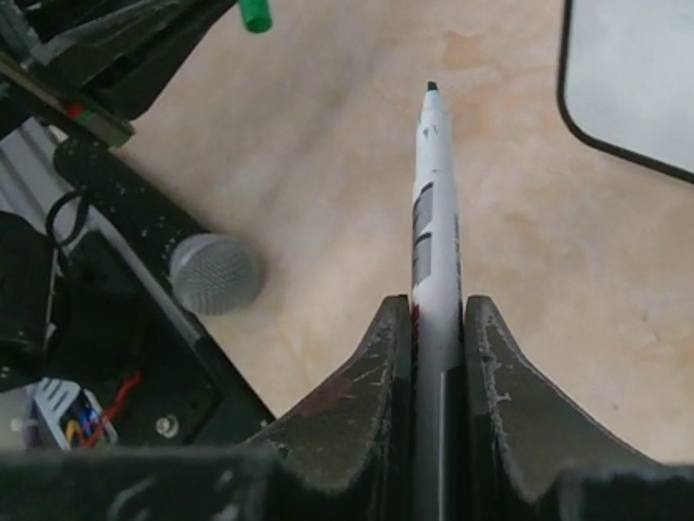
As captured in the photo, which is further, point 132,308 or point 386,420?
point 132,308

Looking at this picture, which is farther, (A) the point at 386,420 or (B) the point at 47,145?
(B) the point at 47,145

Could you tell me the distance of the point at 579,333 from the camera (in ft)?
1.147

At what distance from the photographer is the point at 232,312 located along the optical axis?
19.21 inches

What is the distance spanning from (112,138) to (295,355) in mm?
186

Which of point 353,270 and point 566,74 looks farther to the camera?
point 353,270

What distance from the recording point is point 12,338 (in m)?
0.411

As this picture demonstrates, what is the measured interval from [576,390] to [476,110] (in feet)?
0.578

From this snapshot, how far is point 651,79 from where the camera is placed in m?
0.308

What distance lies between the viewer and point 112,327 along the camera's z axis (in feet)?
1.605

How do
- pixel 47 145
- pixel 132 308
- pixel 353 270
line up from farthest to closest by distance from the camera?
pixel 47 145
pixel 132 308
pixel 353 270

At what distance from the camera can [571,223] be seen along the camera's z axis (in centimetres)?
36.7

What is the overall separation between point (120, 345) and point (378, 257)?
0.593ft

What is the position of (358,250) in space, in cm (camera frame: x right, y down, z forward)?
(0.9, -0.6, 44.3)

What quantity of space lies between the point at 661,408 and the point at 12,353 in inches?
13.35

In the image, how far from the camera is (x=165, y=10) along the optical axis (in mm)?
274

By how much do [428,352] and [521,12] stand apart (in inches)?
14.42

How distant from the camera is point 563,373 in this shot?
34.9cm

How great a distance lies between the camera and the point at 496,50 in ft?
1.398

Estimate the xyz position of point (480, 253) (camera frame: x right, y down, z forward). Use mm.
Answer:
(74, -4, 394)

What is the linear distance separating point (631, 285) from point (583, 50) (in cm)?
11.8

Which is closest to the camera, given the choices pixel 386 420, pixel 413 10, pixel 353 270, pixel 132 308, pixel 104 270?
pixel 386 420

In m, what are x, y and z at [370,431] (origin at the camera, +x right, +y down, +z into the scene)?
(0.003, 0.018, 0.079)
